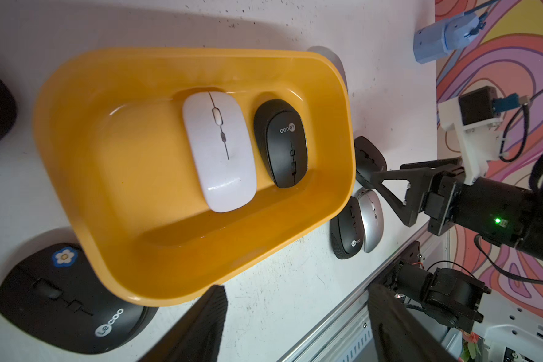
From the point of view of a person staring straight into this camera, is the flower-sticker mouse at pixel (64, 257) toward their right or left? right
Which way should I push the black mouse at pixel (279, 133) to get it farther from the flower-sticker mouse at pixel (64, 257): right or left, from the camera's view? right
Is `depth(the black mouse at pixel (279, 133)) - depth(the flower-sticker mouse at pixel (64, 257))` negative or positive? positive
